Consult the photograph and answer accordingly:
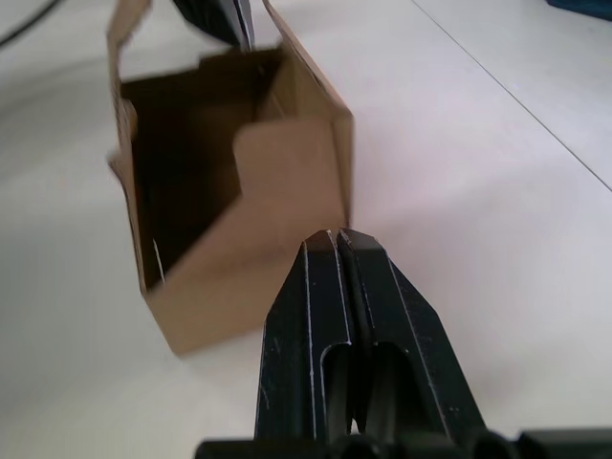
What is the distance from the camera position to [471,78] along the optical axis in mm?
283

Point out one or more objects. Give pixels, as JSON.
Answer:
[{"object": "box", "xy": [225, 191]}]

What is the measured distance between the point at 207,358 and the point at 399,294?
0.113 m

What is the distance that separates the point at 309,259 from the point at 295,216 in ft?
0.117

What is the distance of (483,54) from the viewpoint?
0.300 metres

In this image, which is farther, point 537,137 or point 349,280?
point 537,137

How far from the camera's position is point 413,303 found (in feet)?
0.217

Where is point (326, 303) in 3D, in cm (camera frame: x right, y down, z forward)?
(0.3, 1.3, 6.5)

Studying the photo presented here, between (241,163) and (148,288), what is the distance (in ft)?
0.162

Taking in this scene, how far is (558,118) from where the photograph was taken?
10.23 inches

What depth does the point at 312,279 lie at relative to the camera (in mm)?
70

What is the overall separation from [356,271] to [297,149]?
1.91 inches

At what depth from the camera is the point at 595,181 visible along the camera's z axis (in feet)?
0.742

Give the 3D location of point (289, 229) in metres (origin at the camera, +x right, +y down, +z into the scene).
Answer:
(-0.006, 0.000, 0.112)

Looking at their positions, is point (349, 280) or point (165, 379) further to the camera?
point (165, 379)

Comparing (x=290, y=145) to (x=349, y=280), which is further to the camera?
(x=290, y=145)

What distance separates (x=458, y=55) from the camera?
0.978ft

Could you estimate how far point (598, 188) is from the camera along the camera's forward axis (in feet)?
0.729
